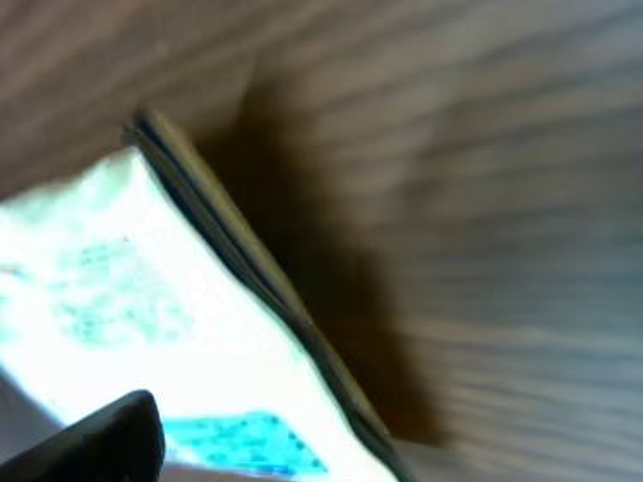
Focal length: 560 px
Tell me how far into the scene pixel [72, 7] sits, measured from the camera. 7.3 inches
Could you estimate how far pixel [163, 112] is from the camera? 7.2 inches
What's the distance to the packet at [105, 307] from the camera position? 7.1 inches
between pixel [297, 194] and pixel [563, 292] which is further from camera pixel [297, 194]
Q: distance between the packet at [105, 307] and pixel [247, 433]? 2.3 inches
how far away is pixel [468, 383] from pixel [72, 7] 6.6 inches
